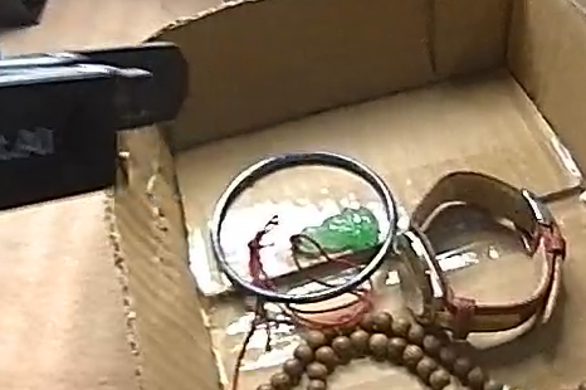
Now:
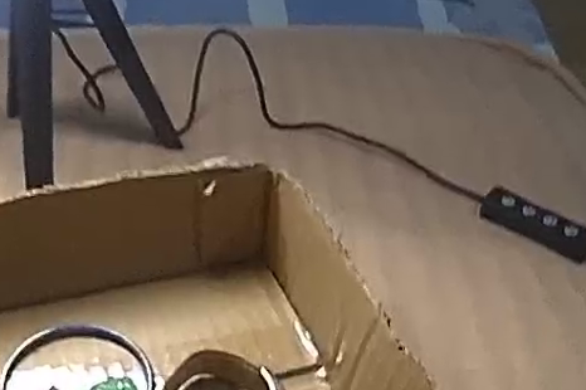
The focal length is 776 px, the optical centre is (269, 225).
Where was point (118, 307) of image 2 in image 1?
[346, 129]
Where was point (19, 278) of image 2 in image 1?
[227, 103]
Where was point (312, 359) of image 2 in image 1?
[574, 180]
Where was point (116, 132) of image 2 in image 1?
out of view
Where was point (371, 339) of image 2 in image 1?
out of view
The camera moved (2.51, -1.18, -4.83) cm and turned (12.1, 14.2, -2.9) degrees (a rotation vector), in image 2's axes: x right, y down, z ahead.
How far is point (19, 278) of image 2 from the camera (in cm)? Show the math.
In image 1: (227, 103)
Lens distortion: too large to triangulate
Estimated depth ≈ 35.3 cm
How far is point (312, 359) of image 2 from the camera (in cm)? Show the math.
In image 1: (574, 180)
Lens distortion: too large to triangulate
Estimated depth ≈ 34.9 cm
